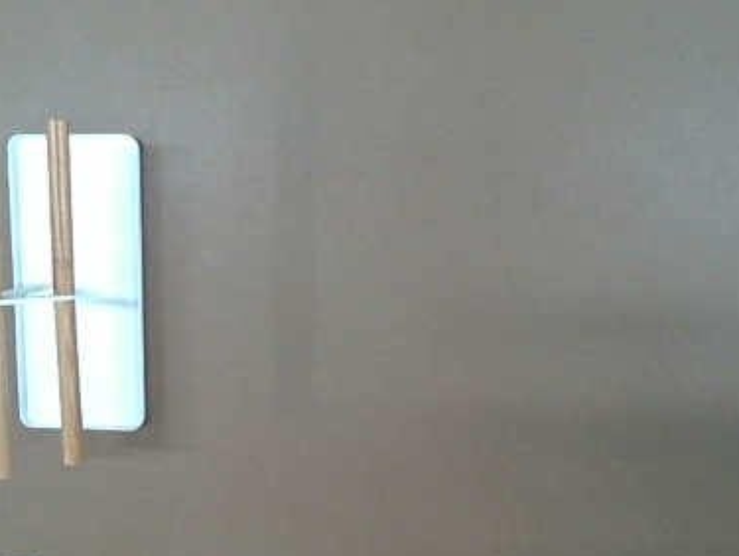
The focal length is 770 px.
[request] Report the depth value at point column 113, row 456. Roughly is fine.
[reply] Approx. 0.62 metres
[request] Please report the distance between the lens and point column 205, row 176. Roughly is fine.
[reply] Approx. 0.60 metres
[request] How far is point column 594, row 381 from me, looking through this camera? Roughly is fine.
[reply] Approx. 0.62 metres
[request] From the camera's point of view, is point column 562, row 196 more than 1.2 metres away? Write 1 for yes and 0 for no.
[reply] 0
[request] Camera-to-point column 48, row 434 range? Roughly is fine.
[reply] Approx. 0.62 metres
[request] Report the depth value at point column 125, row 83. Roughly is fine.
[reply] Approx. 0.60 metres
